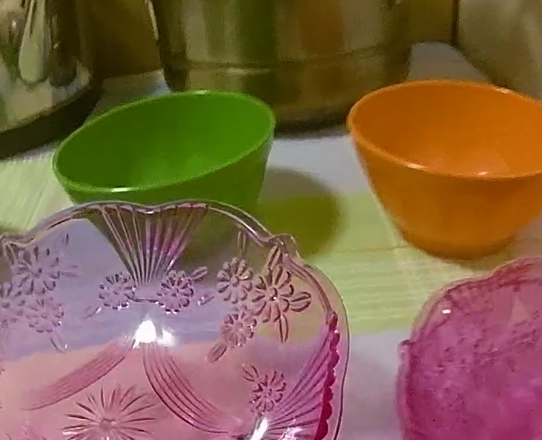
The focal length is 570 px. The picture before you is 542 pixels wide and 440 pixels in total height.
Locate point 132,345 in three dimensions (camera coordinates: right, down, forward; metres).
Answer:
(-0.051, 0.045, 0.204)

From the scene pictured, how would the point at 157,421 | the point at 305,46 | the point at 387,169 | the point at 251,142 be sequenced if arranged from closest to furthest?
1. the point at 157,421
2. the point at 387,169
3. the point at 251,142
4. the point at 305,46

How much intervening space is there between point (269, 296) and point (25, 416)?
9.7 centimetres

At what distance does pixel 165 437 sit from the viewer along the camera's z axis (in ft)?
0.594

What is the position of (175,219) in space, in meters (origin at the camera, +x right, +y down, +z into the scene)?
(-0.035, -0.001, 0.210)

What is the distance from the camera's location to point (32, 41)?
1.678 feet

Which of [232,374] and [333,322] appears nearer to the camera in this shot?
[333,322]

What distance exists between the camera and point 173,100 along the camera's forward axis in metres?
0.444

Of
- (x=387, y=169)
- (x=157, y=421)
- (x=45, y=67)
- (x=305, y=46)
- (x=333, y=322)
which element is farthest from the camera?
(x=45, y=67)

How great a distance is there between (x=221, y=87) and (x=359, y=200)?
18.0 cm

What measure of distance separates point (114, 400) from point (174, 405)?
23 millimetres

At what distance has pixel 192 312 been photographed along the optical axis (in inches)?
8.03

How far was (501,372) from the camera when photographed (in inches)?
10.48

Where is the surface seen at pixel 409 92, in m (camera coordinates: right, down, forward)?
(0.102, -0.098, 0.420)

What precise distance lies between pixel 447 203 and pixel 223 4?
27.4 centimetres

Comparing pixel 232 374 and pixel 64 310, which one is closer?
pixel 232 374

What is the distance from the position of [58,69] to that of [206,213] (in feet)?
1.500

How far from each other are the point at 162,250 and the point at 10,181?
40.0 centimetres

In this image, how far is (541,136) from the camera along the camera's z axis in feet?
1.231

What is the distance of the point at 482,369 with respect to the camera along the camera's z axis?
0.866 feet

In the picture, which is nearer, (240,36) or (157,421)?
(157,421)

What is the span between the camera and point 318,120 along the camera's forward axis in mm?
536

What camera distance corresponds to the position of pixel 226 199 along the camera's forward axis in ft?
1.151
